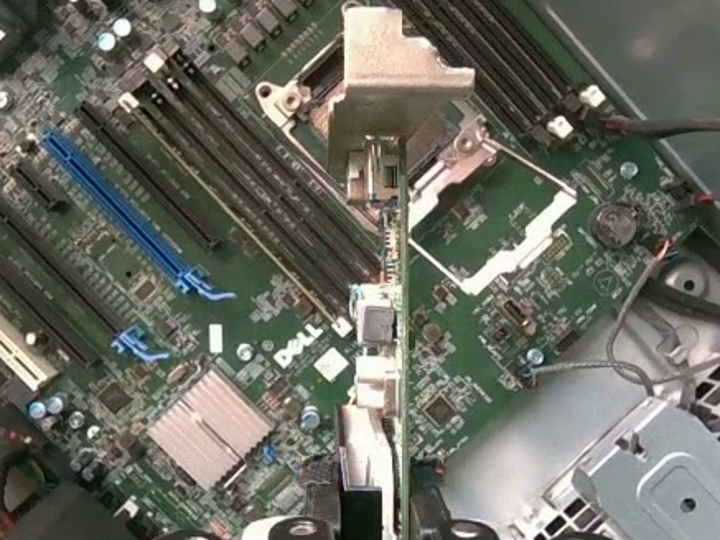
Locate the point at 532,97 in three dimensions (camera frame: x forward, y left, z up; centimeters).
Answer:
(31.5, -8.2, 8.2)

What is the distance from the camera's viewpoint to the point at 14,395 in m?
0.30

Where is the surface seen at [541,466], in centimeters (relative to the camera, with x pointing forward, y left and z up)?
(33.9, -9.5, -10.3)

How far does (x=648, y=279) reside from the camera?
1.098 ft

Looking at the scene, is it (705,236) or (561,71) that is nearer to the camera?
(561,71)

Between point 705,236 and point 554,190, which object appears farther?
point 705,236

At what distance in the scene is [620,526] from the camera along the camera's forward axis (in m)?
0.24

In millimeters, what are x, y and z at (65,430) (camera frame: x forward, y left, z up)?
(305, 143, -78)

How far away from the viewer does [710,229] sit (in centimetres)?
33.6

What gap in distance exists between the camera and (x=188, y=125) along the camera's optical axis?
302 millimetres

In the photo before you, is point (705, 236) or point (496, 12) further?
point (705, 236)

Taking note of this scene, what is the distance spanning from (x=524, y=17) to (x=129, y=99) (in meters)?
0.19

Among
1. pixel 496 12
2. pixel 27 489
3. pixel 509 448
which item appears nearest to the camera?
pixel 27 489

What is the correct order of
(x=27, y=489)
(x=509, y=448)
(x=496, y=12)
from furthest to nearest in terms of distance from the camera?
(x=509, y=448)
(x=496, y=12)
(x=27, y=489)

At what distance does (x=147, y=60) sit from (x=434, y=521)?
9.54 inches

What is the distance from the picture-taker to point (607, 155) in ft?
1.05

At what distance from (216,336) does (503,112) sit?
174 millimetres

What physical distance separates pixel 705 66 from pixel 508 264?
0.10 m

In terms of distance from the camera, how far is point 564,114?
0.31 m

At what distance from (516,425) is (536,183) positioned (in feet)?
0.41

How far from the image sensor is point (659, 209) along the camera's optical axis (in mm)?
324

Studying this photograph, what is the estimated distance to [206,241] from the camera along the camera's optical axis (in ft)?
0.98

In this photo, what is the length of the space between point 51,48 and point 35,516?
0.21 m
